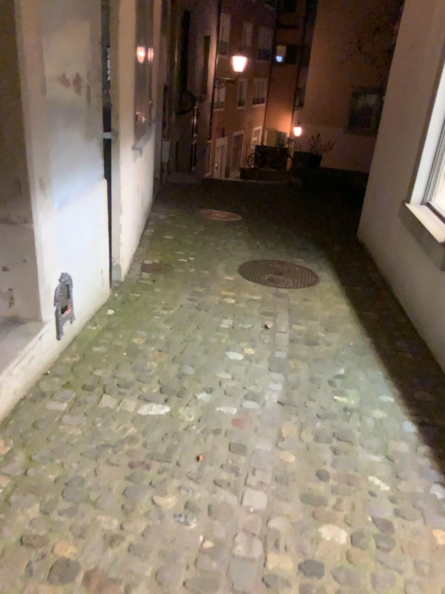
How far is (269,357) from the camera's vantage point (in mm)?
2760

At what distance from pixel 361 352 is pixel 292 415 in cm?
88

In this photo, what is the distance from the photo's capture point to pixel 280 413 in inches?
88.4

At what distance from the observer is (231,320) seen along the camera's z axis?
3.19 metres

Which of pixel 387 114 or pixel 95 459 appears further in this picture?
pixel 387 114

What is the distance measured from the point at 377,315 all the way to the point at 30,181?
8.20 feet

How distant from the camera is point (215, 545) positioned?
152cm

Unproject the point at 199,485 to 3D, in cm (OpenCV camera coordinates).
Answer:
(-8, 70, 176)

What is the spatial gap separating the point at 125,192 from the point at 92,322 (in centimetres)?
106

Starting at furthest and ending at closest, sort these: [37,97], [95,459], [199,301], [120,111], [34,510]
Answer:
[199,301] > [120,111] > [37,97] > [95,459] > [34,510]

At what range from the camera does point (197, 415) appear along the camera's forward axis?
7.11 feet

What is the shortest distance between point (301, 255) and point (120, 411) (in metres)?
3.03

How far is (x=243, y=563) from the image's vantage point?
4.81 feet

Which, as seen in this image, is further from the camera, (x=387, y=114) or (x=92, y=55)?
(x=387, y=114)

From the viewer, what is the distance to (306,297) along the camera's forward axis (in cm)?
374

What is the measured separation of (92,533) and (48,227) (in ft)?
4.34

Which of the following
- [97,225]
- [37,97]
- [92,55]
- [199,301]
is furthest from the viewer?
[199,301]

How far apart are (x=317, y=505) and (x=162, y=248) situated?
10.3ft

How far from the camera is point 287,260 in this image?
458cm

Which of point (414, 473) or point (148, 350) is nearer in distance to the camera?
point (414, 473)

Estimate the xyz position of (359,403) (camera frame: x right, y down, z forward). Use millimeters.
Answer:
(665, 546, 2359)

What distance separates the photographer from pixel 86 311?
2.89 metres

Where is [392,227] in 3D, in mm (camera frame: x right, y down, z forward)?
(1411, -523, 4051)
